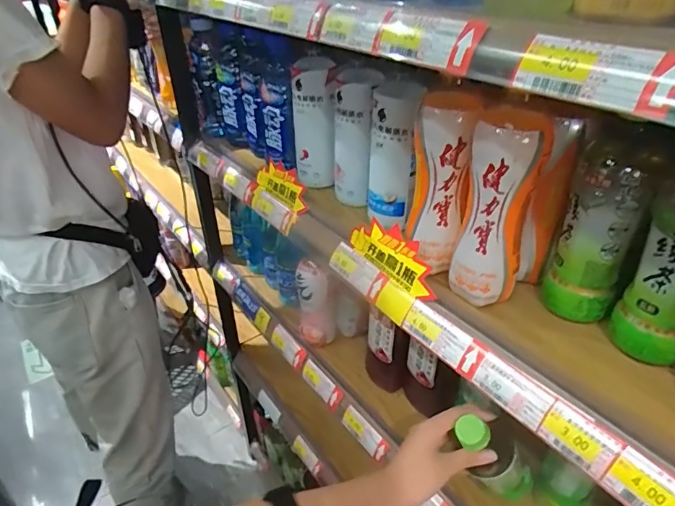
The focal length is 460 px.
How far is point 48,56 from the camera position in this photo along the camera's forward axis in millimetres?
600

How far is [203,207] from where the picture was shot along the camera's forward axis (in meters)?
0.978

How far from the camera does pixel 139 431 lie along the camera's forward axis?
1.003m

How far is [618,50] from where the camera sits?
10.28 inches

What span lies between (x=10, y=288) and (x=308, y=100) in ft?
2.040

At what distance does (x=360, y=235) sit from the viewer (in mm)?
564

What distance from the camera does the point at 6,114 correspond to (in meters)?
0.606

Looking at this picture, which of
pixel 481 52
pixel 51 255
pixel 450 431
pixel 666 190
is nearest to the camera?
pixel 481 52

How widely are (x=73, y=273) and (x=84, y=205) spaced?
0.125 metres

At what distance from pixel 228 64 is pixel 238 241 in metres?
0.399

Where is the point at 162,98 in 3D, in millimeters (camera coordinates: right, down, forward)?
(-393, -346, 1030)

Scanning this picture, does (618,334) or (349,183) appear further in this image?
(349,183)

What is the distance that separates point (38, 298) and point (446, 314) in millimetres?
715

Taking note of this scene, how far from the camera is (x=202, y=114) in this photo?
2.994 feet

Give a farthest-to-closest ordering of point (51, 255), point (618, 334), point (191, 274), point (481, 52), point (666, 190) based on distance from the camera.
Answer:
point (191, 274)
point (51, 255)
point (618, 334)
point (666, 190)
point (481, 52)

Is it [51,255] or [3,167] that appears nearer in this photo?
[3,167]

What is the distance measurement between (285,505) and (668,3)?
0.450 m

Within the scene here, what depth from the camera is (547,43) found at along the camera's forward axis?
11.36 inches

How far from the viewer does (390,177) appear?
1.872 feet

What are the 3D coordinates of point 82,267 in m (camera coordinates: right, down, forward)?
(-0.446, 0.025, 0.803)

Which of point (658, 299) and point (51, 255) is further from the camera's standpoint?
point (51, 255)

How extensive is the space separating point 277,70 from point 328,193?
203 millimetres

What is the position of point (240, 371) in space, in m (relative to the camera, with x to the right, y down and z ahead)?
(-0.265, 0.324, 1.254)
